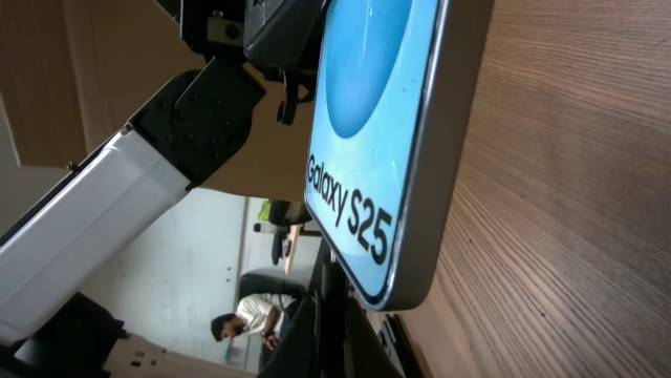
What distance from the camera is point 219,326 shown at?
2.725m

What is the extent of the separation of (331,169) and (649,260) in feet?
0.756

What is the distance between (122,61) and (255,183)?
35.1cm

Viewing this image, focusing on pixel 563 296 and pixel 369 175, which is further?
pixel 563 296

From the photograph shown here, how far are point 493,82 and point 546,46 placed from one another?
65mm

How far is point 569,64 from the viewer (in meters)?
0.270

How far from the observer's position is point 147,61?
0.666 meters

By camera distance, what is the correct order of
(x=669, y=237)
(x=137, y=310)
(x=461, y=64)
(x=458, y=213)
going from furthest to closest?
(x=137, y=310), (x=458, y=213), (x=669, y=237), (x=461, y=64)

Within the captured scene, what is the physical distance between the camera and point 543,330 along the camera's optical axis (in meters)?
0.268

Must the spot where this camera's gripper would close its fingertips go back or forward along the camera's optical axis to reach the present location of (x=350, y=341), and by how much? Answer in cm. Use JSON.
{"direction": "back", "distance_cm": 2.8}

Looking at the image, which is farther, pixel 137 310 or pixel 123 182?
pixel 137 310

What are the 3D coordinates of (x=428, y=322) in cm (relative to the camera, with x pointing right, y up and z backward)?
(12.1, -16.9, -42.6)

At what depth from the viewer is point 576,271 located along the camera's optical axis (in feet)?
0.809

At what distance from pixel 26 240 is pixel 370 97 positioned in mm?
260

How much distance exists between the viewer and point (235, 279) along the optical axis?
271.9cm

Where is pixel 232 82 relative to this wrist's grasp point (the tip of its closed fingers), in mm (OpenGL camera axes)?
(-59, 98, -107)

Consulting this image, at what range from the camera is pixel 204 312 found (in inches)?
109.87

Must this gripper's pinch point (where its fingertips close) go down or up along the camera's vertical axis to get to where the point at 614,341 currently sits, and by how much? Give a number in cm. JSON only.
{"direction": "down", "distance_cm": 6.4}

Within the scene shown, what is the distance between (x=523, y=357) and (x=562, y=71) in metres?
0.239

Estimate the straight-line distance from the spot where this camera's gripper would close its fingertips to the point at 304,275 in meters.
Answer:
2.714

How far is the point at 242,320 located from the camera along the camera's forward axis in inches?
105.54

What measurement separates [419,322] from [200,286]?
259.2 centimetres

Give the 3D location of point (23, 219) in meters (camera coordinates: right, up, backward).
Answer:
(-0.205, -0.021, -0.223)

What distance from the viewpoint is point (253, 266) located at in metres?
2.688

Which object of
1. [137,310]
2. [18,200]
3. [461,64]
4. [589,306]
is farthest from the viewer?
[137,310]

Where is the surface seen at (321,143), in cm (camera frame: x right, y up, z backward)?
(-0.3, 1.3, -9.8)
